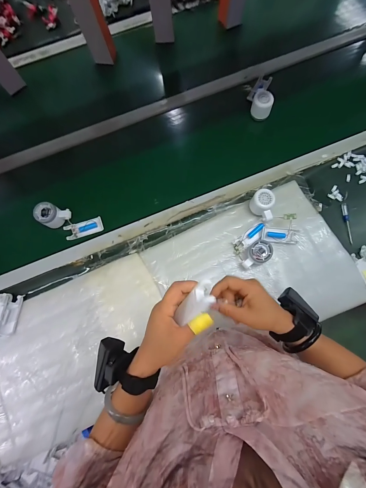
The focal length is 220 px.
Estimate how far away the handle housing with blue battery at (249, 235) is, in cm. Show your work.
Edge pixels: (234, 249), (265, 226)
Real span parallel to the image plane ≈ 10.4 cm
Span in pixels = √((265 − 234)² + (249 − 226)²) = 39 px
Depth = focal length × real span ÷ span in pixels = 220 × 10.4 ÷ 39 = 58.7 cm
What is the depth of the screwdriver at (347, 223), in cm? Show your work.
Edge pixels: (344, 202), (351, 245)
Real span parallel to the image plane ≈ 12.4 cm
Span in pixels = √((351 − 344)² + (245 − 202)²) = 44 px
Depth = focal length × real span ÷ span in pixels = 220 × 12.4 ÷ 44 = 62.0 cm
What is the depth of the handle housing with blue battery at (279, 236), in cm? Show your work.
Edge pixels: (261, 234), (296, 237)
Real span parallel to the image plane ≈ 9.5 cm
Span in pixels = √((296 − 261)² + (237 − 234)²) = 35 px
Depth = focal length × real span ÷ span in pixels = 220 × 9.5 ÷ 35 = 59.7 cm
